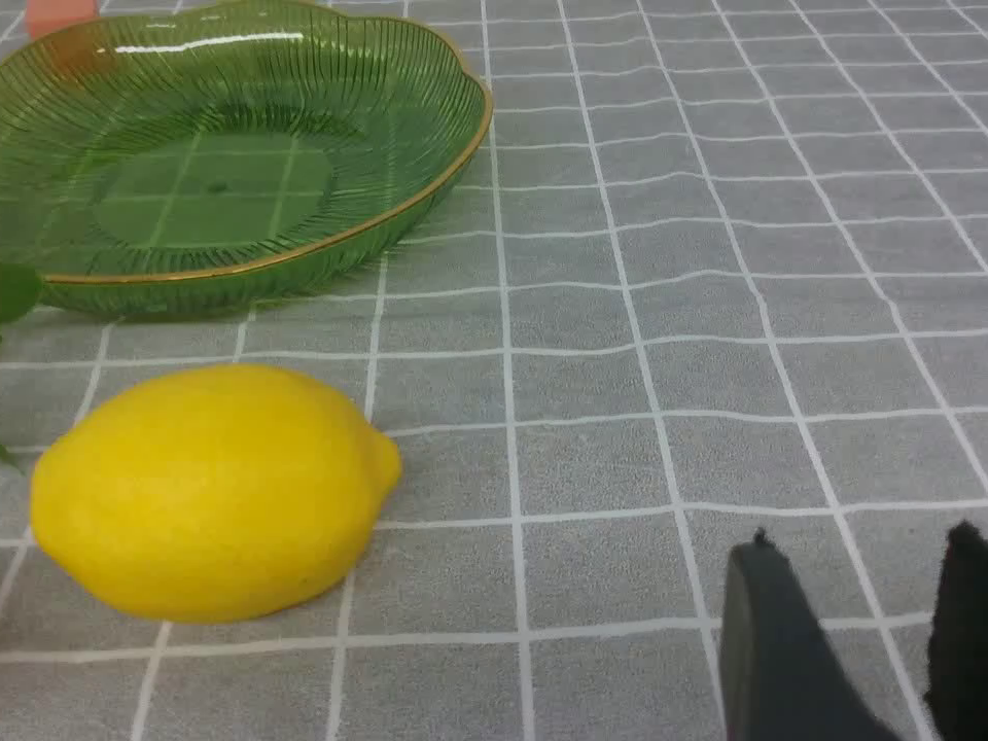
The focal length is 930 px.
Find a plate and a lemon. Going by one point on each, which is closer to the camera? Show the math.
Plate: at (203, 152), depth ≈ 44.3 cm
Lemon: at (212, 487), depth ≈ 21.7 cm
Comparison: 21.7 < 44.3
Closer: lemon
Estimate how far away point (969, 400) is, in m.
0.31
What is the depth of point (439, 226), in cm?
39.2
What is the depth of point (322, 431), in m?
0.23
